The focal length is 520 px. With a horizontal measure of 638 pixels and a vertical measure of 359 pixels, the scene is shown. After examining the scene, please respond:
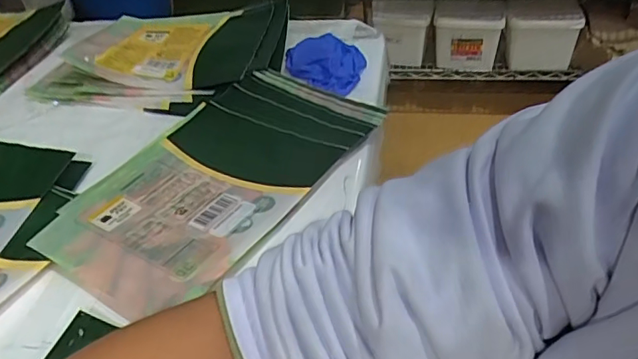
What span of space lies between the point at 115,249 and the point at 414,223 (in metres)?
0.276

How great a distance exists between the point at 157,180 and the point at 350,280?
0.958ft

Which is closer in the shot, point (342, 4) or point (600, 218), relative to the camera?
point (600, 218)

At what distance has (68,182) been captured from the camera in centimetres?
53.1

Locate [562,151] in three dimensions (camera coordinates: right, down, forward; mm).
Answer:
(97, -11, 208)

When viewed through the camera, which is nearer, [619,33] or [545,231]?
[545,231]

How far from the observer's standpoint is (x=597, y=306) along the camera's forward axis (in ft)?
0.671

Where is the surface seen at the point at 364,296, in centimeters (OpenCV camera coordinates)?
(2.0, 5.0, 22.5)

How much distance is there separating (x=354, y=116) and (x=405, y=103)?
126.1cm

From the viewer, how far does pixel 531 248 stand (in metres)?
0.205

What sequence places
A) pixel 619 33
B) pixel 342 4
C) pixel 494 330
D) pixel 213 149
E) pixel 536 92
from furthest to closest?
pixel 342 4, pixel 536 92, pixel 619 33, pixel 213 149, pixel 494 330

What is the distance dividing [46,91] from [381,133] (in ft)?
1.351

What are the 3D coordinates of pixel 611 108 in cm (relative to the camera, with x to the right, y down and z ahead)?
(11.4, -2.8, 20.4)

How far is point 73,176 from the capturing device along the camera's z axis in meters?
0.530

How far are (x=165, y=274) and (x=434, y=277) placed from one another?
23.5cm

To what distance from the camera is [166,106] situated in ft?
1.944

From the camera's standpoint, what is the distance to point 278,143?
512 mm

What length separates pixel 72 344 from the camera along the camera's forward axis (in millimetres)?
367

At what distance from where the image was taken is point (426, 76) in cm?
156.7

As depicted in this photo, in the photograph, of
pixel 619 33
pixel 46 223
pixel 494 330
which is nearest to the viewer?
pixel 494 330

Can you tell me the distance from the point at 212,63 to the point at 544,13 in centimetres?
109.2

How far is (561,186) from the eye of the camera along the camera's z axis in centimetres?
19.8

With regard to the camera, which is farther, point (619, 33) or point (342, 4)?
point (342, 4)
